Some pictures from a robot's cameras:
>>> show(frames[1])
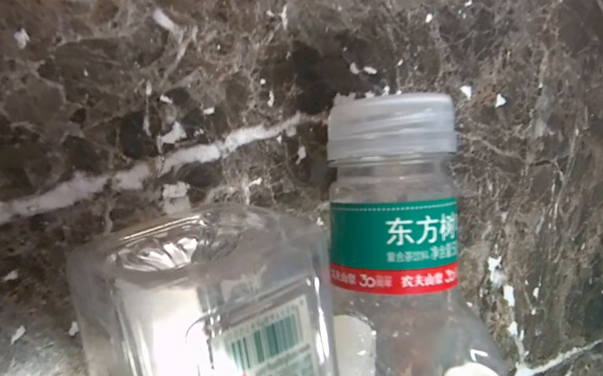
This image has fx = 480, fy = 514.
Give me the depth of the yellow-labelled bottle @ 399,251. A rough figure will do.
Roughly 0.16 meters from the viewpoint.
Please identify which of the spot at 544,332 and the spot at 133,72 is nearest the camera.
The spot at 133,72 is nearer.
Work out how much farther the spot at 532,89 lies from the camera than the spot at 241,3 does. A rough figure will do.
The spot at 532,89 sits 0.12 meters further back.
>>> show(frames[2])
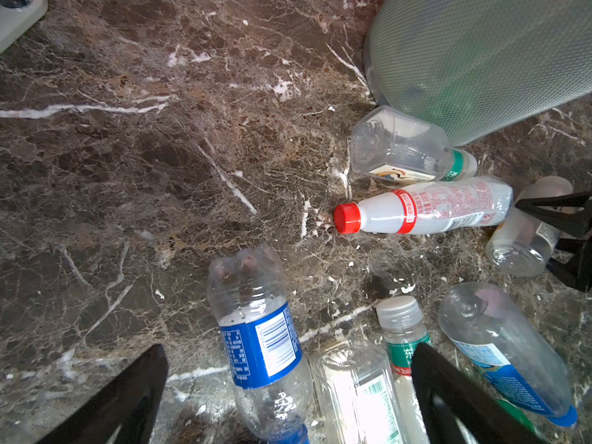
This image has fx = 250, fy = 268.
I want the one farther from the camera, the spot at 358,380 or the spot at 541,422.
My answer is the spot at 541,422.
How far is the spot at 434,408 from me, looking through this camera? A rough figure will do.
The spot at 434,408 sits about 0.09 meters away.
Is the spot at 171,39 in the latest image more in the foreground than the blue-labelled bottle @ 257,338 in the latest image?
no
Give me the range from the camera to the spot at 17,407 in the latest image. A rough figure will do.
0.17 meters from the camera.
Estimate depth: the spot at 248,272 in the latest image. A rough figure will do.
Roughly 0.18 meters from the viewpoint.
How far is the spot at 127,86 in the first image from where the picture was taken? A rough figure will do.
I'd estimate 0.14 meters.
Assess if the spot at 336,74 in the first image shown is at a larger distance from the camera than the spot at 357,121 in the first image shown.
yes
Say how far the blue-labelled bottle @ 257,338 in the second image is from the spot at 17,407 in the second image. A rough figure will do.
Straight line: 0.17 meters.
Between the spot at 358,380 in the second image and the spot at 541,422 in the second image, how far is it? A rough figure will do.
roughly 0.32 meters
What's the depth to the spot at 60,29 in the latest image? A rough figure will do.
About 0.21 meters.
